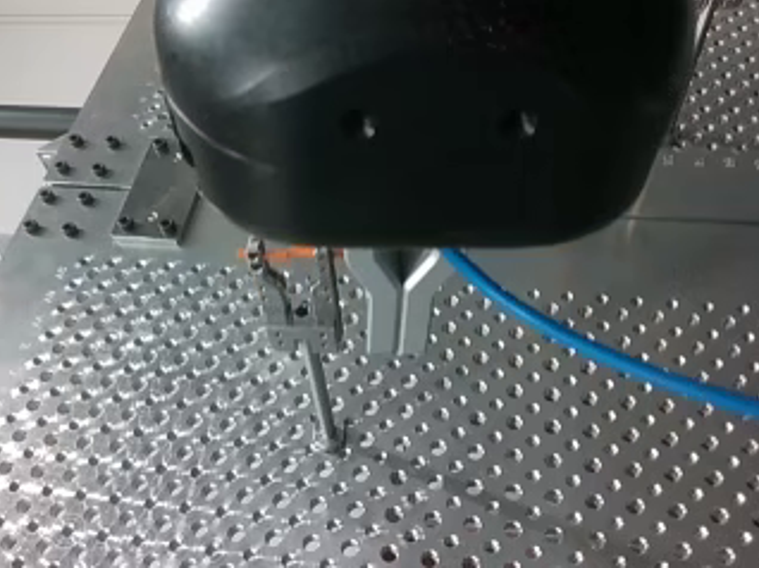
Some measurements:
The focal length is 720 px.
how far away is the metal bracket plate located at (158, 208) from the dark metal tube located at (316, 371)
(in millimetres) 233
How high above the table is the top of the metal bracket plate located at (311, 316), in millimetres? 156
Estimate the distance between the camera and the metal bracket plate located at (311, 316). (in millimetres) 303
